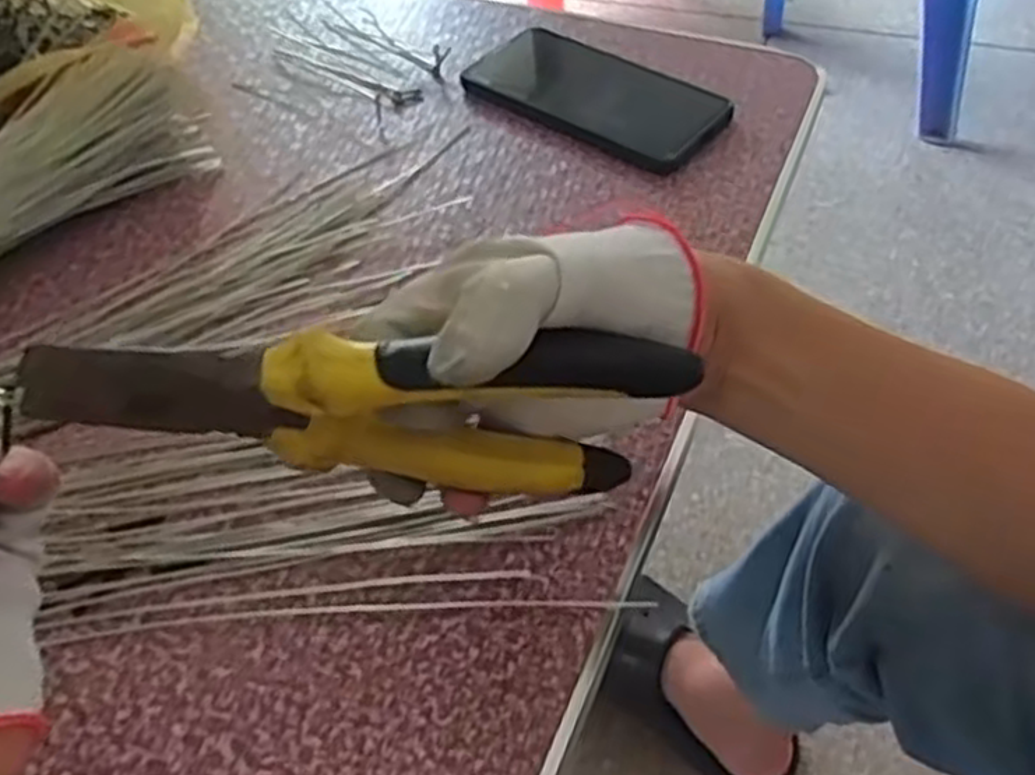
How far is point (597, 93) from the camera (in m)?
0.575
